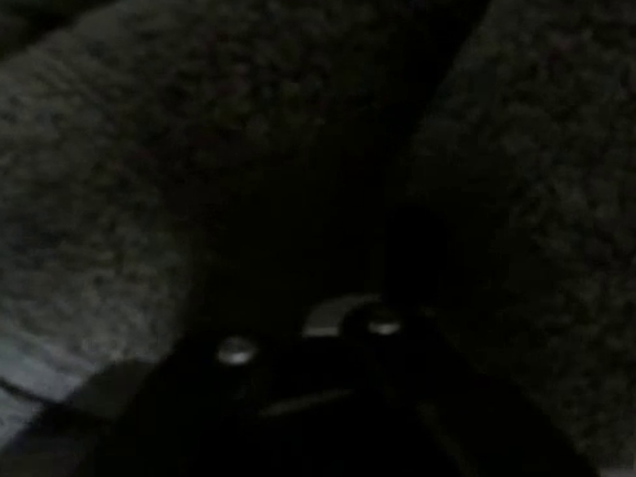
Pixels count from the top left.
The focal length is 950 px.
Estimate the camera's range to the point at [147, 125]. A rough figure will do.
6 inches
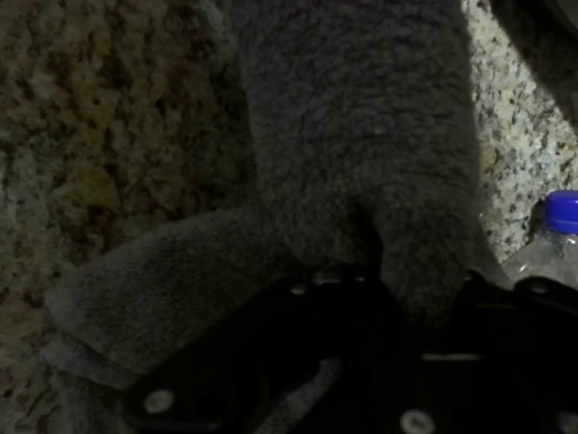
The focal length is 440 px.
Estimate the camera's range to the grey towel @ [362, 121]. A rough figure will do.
5 inches
